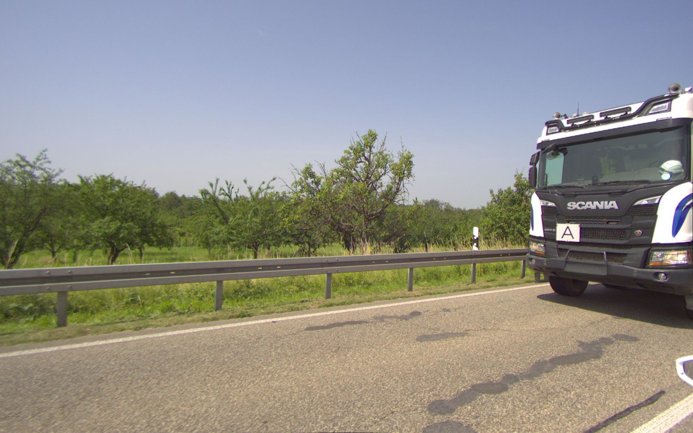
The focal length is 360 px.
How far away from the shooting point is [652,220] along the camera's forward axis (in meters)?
5.92

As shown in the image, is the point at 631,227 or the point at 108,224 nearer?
the point at 631,227

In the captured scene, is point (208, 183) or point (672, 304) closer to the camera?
point (672, 304)

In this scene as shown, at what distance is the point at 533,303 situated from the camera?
6.33m

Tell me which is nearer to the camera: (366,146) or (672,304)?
(672,304)

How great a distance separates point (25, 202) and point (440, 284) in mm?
18382

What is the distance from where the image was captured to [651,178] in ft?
20.2

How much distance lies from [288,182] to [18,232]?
45.3ft

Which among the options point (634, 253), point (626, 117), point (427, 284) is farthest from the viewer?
point (427, 284)

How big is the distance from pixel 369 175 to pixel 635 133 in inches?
305

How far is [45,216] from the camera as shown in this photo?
15654mm

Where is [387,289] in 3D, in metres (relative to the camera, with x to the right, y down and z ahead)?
(0.85, 1.50, 7.89)

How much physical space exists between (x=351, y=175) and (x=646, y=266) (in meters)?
9.00

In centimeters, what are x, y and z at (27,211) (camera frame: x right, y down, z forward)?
(-1425, -33, 1576)

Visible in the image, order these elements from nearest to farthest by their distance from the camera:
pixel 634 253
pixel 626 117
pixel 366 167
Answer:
pixel 634 253 → pixel 626 117 → pixel 366 167

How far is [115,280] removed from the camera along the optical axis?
497 centimetres

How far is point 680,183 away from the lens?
5731 millimetres

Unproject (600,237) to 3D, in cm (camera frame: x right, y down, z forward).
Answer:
(469, 32, 664)

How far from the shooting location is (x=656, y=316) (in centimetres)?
557

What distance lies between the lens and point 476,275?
9668mm

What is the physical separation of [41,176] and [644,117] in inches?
852

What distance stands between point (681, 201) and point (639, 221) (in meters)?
0.67

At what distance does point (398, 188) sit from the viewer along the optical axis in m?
12.6
